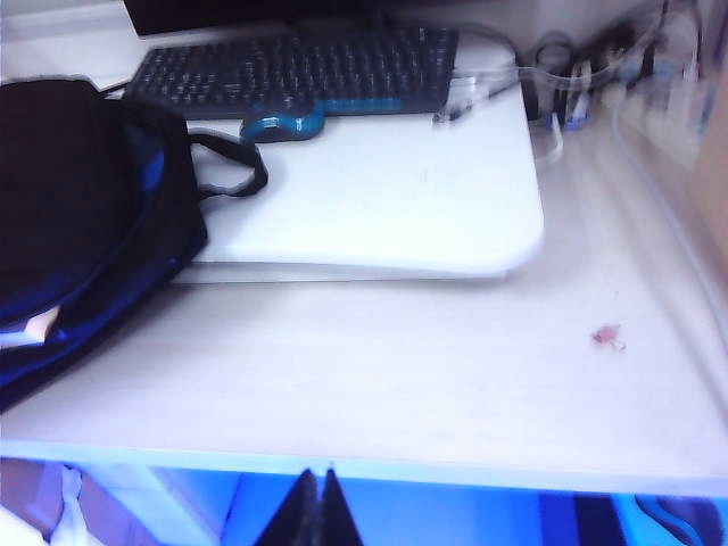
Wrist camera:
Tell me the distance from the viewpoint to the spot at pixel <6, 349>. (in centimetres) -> 38.0 centimetres
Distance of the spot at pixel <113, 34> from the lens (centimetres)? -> 76.5 centimetres
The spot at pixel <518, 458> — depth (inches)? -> 12.8 inches
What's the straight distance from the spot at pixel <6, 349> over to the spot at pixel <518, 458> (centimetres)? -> 36.8 centimetres
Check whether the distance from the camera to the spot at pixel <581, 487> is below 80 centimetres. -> yep
